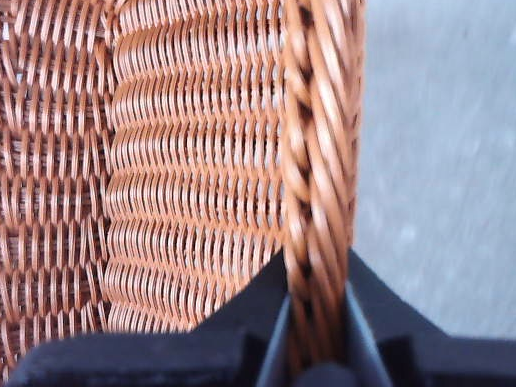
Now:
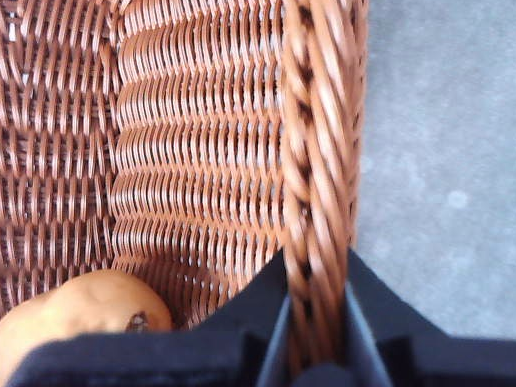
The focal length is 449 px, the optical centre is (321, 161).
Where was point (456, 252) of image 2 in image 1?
[406, 286]
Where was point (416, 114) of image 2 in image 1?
[373, 178]
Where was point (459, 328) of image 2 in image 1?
hidden
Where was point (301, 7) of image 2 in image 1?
moved
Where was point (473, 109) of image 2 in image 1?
[416, 176]
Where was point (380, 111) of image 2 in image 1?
hidden
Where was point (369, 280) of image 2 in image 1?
on the gripper
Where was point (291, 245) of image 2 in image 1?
moved
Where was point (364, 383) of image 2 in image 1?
on the gripper
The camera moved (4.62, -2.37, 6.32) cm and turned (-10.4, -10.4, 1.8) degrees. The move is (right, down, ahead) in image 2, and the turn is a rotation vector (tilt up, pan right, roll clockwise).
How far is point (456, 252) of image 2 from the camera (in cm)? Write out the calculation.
Same point in image 1: (406, 286)
Lens distortion: small
Corrected for the turn = (406, 286) rotated by (10.4, 10.4, -1.8) degrees = (493, 202)
Shift in y = 202 - 252 = -50 px
Pixels from centre = 202 - 161 = 41 px
Depth = (focal length * move down - pixels from centre * move ahead) / shift = (449 * (-2.37) - 41 * 6.32) / (-50) = (-1064.13 - 259.12) / (-50) = -1323.25 / (-50) = 26.5 cm
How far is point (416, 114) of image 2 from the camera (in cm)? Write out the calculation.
Same point in image 1: (373, 178)
Lens distortion: small
Corrected for the turn = (373, 178) rotated by (10.4, 10.4, -1.8) degrees = (459, 92)
Shift in x = 459 - 416 = 43 px
Pixels from centre = 459 - 321 = 138 px
Depth = (focal length * move right - pixels from centre * move ahead) / shift = (449 * 4.62 - 138 * 6.32) / 43 = (2074.38 - 872.16) / 43 = 1202.22 / 43 = 28.0 cm
